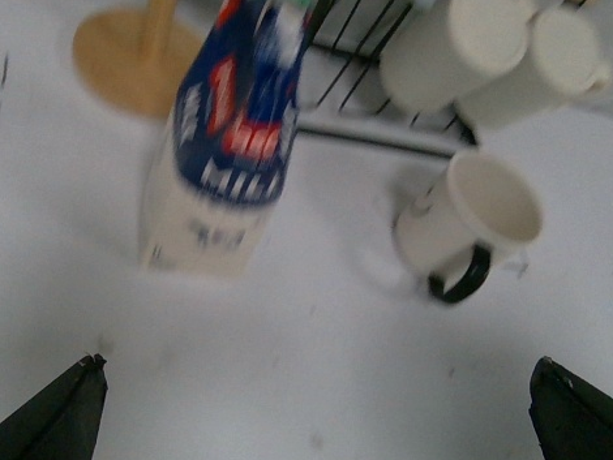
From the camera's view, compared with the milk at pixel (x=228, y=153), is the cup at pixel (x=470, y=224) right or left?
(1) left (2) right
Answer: 2
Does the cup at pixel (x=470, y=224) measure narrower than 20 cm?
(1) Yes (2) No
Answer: 1
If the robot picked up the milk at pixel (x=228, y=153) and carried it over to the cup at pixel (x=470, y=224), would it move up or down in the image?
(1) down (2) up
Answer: 1
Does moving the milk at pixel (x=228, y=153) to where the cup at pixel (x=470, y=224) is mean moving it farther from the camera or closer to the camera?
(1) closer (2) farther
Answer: 2
